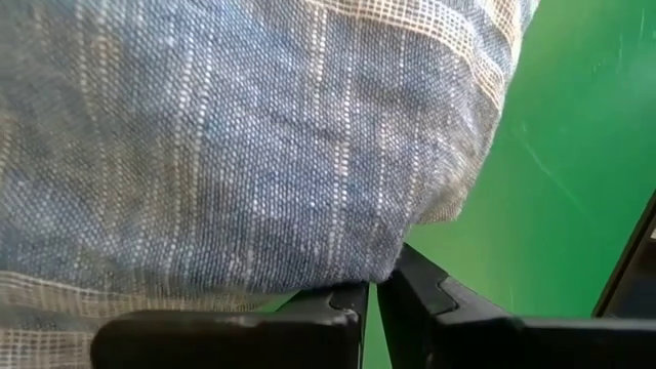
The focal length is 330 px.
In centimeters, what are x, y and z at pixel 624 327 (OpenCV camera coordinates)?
(3.0, 1.4, 3.4)

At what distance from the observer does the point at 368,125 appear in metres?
0.071

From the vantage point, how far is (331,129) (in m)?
0.069

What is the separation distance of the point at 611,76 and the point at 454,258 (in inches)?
4.33

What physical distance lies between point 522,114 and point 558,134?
0.024 m

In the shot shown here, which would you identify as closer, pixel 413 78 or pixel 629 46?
pixel 413 78

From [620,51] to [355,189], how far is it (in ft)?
0.520

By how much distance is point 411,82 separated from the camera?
0.071m

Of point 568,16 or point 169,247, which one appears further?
point 568,16

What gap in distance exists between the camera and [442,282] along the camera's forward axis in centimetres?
6.9

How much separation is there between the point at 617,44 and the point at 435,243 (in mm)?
121

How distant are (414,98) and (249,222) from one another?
0.044m

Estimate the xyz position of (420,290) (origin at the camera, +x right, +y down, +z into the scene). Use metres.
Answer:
(0.018, 0.020, 0.066)

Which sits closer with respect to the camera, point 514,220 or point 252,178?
point 252,178

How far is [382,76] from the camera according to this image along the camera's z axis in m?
0.071

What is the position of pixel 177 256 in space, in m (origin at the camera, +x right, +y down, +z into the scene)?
(-0.032, 0.014, 0.069)

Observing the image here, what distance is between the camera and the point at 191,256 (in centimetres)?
6.9

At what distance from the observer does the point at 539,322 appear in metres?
0.035

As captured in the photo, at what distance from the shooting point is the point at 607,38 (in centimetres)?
14.3

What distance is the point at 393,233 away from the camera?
0.245ft
